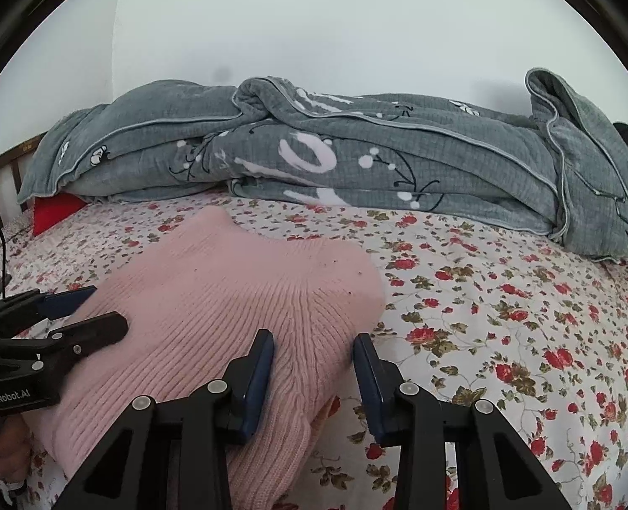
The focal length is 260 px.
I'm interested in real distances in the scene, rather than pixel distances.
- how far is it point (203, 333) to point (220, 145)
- 389 millimetres
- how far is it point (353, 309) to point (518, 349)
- 140 millimetres
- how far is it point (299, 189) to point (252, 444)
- 382 millimetres
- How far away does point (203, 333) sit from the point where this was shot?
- 124 millimetres
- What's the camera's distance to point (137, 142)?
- 420 millimetres
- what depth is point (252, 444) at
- 74 millimetres
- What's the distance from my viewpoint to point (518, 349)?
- 140 millimetres
